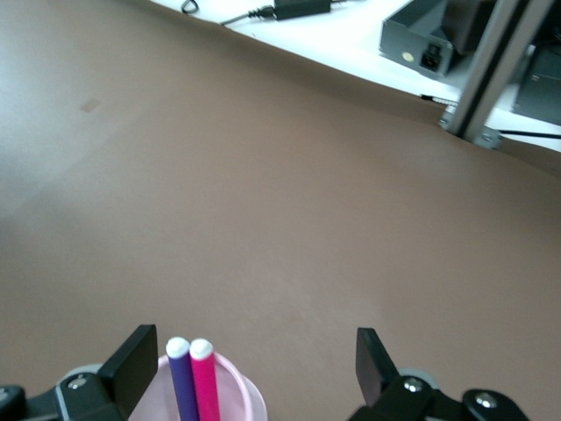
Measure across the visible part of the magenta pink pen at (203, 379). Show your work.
Actual size ~ 1.4 cm
Edges: (194, 381), (216, 378)
Size in pixels = sqrt((216 - 194)**2 + (381 - 378)**2) = 22 px
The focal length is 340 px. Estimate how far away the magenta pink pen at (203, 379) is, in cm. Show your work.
Distance from the camera = focal length * actual size / size in pixels = 340 * 1.4 / 22 = 21.6 cm
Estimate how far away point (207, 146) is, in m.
0.487
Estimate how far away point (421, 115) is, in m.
0.477
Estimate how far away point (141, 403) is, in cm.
24.8
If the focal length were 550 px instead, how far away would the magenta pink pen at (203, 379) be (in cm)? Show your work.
Distance from the camera = focal length * actual size / size in pixels = 550 * 1.4 / 22 = 35.0 cm
